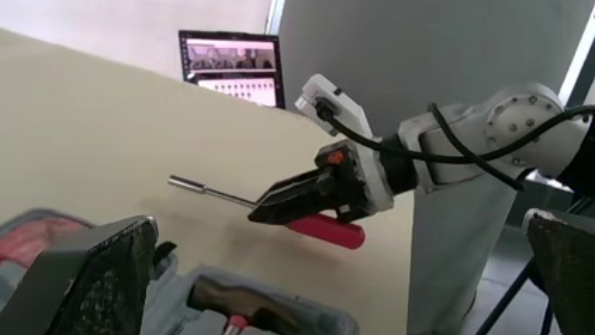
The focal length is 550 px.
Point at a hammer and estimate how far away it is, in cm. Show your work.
Location: (232, 300)
Edge pixels: (191, 288), (299, 324)
Size in the image = √((299 − 191)² + (324 − 288)²) = 114 px
Actual size ≈ 7.0 cm
Depth = focal length × actual size / size in the image = 550 × 7.0 / 114 = 33.8 cm
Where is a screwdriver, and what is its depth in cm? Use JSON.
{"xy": [317, 225], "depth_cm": 44.8}
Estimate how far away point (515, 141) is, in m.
0.38
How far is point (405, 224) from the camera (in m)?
0.52
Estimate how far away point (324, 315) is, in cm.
34.6
